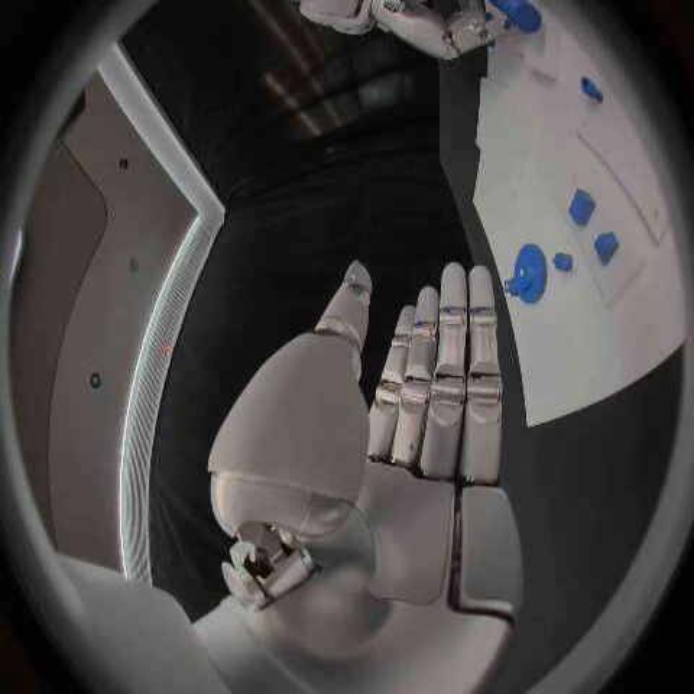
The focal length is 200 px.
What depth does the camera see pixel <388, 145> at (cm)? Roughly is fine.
98 centimeters.
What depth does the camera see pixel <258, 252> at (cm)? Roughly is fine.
113 centimeters.
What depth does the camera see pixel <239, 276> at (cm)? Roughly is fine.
112 centimeters.
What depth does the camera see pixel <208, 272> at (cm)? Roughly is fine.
129 centimeters.
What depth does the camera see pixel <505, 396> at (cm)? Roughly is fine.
27 centimeters.
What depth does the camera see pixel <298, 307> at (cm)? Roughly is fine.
89 centimeters.
